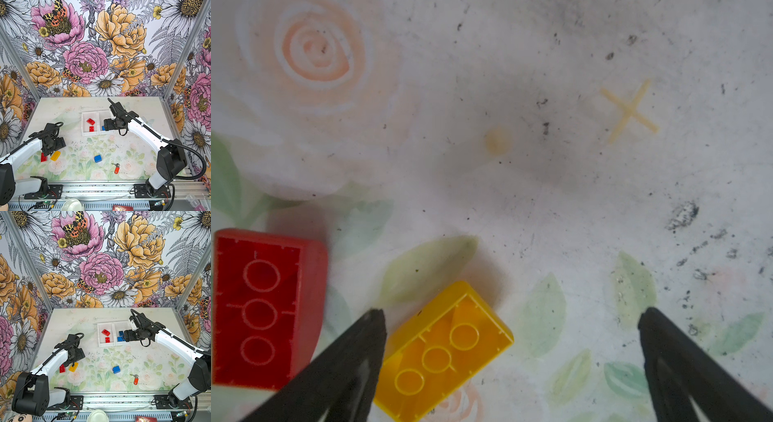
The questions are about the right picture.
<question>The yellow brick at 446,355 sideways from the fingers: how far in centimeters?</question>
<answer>3.1 cm to the left</answer>
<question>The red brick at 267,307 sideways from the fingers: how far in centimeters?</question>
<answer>10.2 cm to the left</answer>
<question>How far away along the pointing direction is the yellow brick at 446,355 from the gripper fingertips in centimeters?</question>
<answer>Around 1.2 cm</answer>
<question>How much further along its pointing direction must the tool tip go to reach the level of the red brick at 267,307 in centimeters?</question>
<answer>Around 1.5 cm</answer>
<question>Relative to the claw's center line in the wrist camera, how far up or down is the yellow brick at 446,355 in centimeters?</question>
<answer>3.5 cm down</answer>
